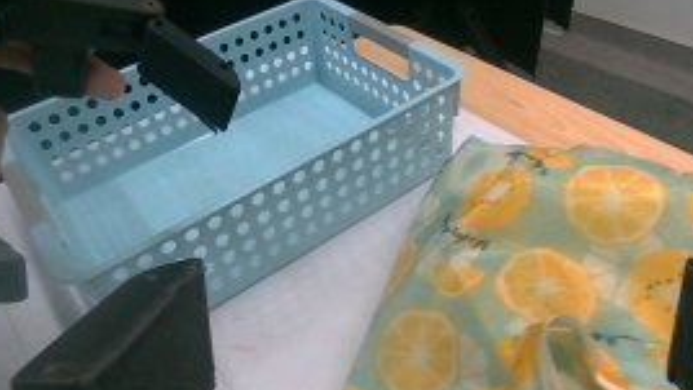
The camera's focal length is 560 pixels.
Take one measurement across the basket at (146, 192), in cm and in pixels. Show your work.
True size: about 29.5 cm
Opposite edges: (31, 243), (460, 68)
Apparent size = sqrt((460 - 31)^2 + (243 - 68)^2) = 463 px
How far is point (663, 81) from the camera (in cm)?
162.3
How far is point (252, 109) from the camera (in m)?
0.534
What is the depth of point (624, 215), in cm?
28.4
